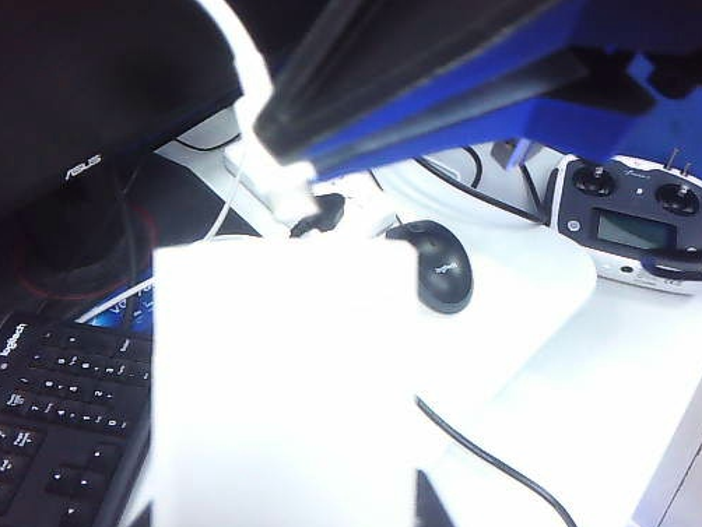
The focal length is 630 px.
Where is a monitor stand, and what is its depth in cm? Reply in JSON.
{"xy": [56, 257], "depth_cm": 54.2}
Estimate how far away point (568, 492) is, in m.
0.485
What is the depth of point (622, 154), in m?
0.723
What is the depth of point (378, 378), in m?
0.093
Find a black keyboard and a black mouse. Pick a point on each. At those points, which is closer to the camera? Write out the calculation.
Black keyboard: at (24, 473), depth ≈ 41.3 cm
Black mouse: at (443, 264), depth ≈ 55.9 cm
Depths: 41.3 < 55.9
Answer: black keyboard
